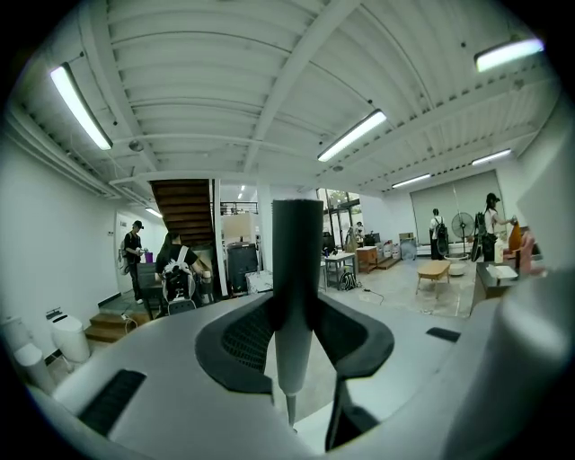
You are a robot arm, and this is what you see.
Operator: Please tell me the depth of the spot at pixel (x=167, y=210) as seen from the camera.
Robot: 2562 mm
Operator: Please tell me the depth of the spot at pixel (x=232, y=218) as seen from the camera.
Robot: 3851 mm
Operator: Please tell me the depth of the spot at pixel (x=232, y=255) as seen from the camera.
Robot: 2442 mm
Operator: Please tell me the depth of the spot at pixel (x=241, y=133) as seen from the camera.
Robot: 1674 mm
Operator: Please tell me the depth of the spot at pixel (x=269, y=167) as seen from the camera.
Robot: 2792 mm
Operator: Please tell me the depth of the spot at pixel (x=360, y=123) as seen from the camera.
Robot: 1266 mm
